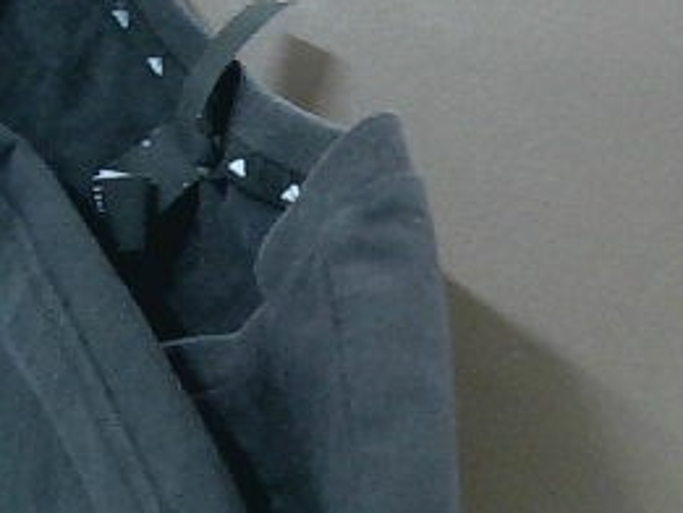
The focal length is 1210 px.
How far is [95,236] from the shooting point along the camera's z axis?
0.302 metres

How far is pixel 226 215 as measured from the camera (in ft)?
0.991

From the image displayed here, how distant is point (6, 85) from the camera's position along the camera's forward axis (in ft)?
1.063

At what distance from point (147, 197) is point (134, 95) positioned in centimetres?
3.2

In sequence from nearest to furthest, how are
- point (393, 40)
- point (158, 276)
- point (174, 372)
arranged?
point (174, 372) < point (158, 276) < point (393, 40)

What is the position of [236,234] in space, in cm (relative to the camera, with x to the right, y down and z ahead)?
(-2.6, -0.5, 30.0)

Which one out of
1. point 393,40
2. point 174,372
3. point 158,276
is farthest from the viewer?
point 393,40

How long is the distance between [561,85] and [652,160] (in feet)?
0.102

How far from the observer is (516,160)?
318 millimetres

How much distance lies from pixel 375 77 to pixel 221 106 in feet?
0.161

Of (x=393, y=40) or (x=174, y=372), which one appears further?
(x=393, y=40)

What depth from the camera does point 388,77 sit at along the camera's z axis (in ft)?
1.085

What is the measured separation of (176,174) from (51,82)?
0.153 ft

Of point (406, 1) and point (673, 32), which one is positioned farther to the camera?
point (406, 1)

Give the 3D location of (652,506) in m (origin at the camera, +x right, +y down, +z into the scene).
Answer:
(0.077, 0.062, 0.299)

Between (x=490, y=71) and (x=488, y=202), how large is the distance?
0.035 m

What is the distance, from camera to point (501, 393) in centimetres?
31.2

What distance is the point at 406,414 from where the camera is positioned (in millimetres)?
205

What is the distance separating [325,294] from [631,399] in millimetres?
118

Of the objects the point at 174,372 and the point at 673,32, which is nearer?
the point at 174,372

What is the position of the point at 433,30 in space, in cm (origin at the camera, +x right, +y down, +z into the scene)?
(2.5, -6.1, 32.9)

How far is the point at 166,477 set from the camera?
0.744ft

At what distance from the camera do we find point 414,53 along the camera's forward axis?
0.329 metres
